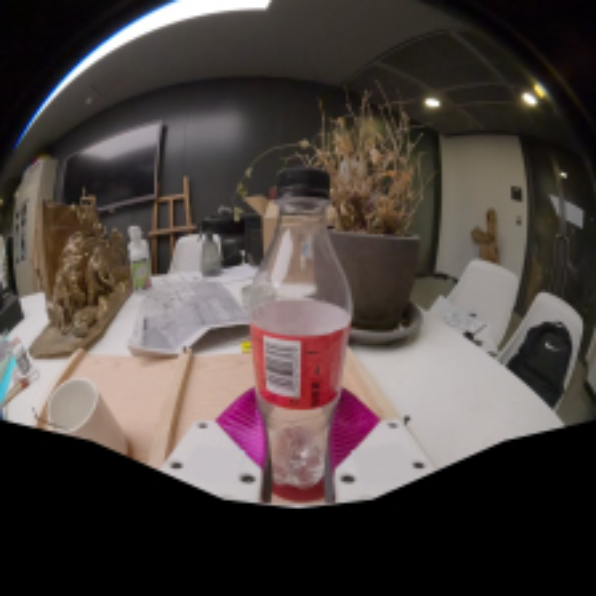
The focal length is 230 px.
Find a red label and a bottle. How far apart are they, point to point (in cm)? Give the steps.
Red label: at (291, 371), depth ≈ 9.4 cm
Bottle: at (299, 301), depth ≈ 8.9 cm
Difference across the image ≈ 2.9 cm
Depth difference = 9.4 - 8.9 = 0.5 cm
Total distance = sqrt(difference across the image^2 + depth difference^2) = sqrt(2.9^2 + 0.5^2) = 2.9 cm
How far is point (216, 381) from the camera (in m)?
0.312
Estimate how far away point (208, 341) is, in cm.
41.9
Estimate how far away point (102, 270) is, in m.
0.502
